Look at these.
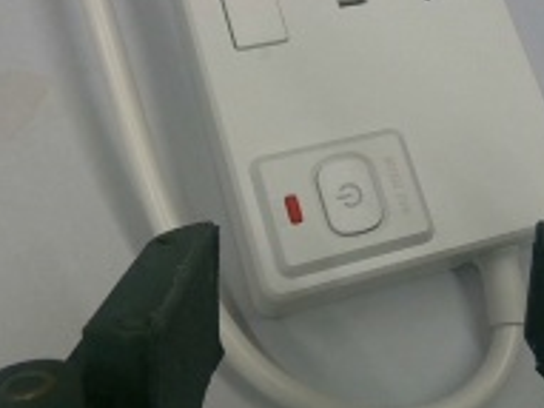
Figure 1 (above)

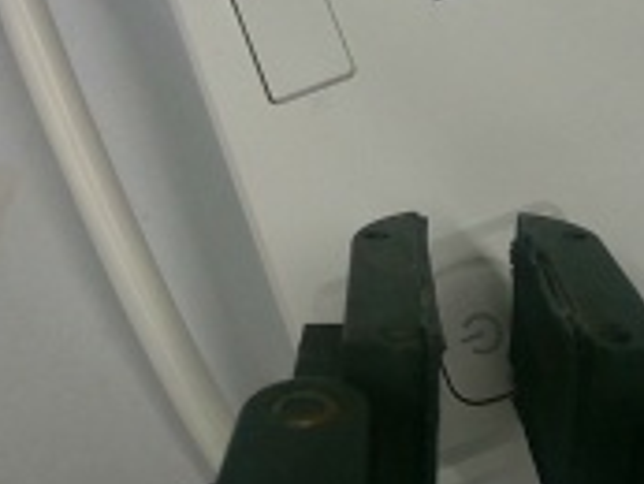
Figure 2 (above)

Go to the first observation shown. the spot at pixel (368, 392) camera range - 15.7 centimetres
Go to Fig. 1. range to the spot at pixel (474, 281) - 16.7 centimetres
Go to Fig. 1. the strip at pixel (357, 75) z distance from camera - 15.6 centimetres
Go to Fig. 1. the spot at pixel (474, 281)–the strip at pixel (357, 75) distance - 6.5 centimetres
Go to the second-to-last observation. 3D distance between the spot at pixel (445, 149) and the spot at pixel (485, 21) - 4.0 centimetres
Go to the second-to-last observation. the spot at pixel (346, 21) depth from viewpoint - 16.1 centimetres
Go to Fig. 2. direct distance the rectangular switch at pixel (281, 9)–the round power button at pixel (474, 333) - 6.2 centimetres
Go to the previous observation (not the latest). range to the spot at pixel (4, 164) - 16.8 centimetres
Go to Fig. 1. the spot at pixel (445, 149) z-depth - 15.2 centimetres
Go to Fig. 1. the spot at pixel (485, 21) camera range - 16.4 centimetres
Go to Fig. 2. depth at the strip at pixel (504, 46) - 12.1 centimetres
